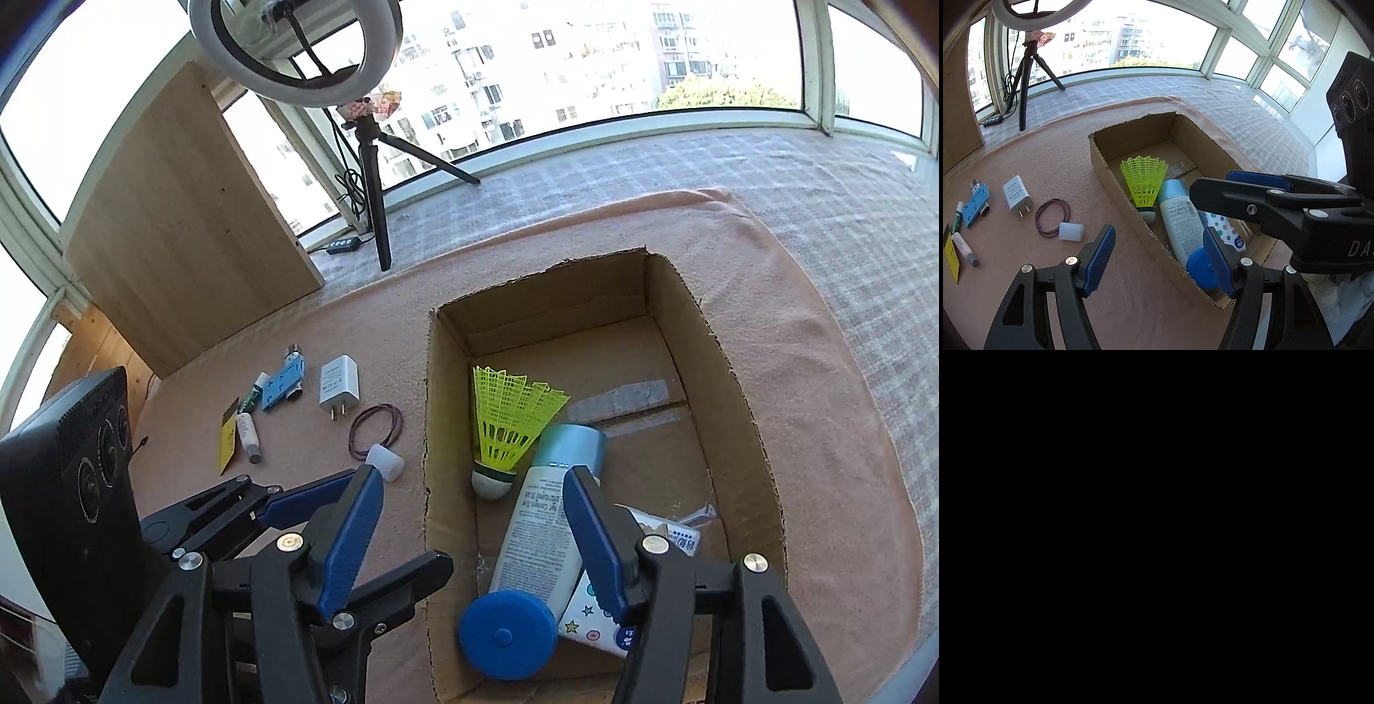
estimated 3D distance, the white cap at x=1071, y=231 to the surface at x=1111, y=311 (cm) ... 10.6
farther item, the surface at x=1215, y=266 vs the yellow shuttlecock at x=1144, y=186 ... yellow shuttlecock at x=1144, y=186
the pale blue bottle at x=1180, y=223 to the white charger at x=1017, y=194 straight line (cm) ... 22.1
the surface at x=1113, y=305 z-depth (cm) ... 14.7
the pale blue bottle at x=1180, y=223 depth from viewpoint (cm) ... 19.3
3D distance between the patterned tissue pack at x=1226, y=231 and the yellow shuttlecock at x=1144, y=186 (cm) ... 12.1
